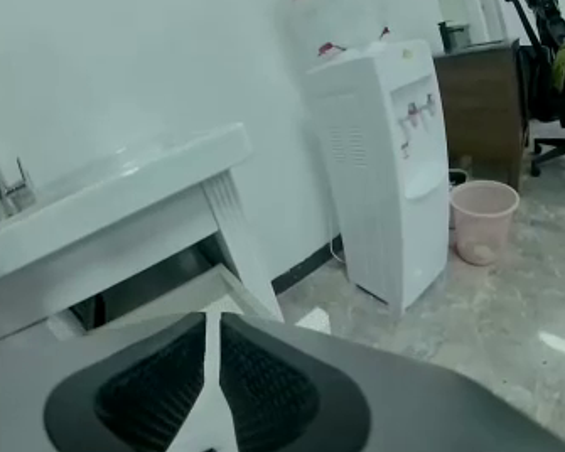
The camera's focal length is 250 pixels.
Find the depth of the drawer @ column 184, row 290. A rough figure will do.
Approximately 41 centimeters.
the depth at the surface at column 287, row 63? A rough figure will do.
The surface at column 287, row 63 sits about 88 centimeters away.
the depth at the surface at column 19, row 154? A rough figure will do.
Estimated at 45 centimeters.
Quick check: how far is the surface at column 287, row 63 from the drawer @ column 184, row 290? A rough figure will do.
Straight line: 90 centimeters.
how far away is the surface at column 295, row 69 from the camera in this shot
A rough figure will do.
Maybe 91 centimeters.
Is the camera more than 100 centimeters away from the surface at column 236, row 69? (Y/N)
N
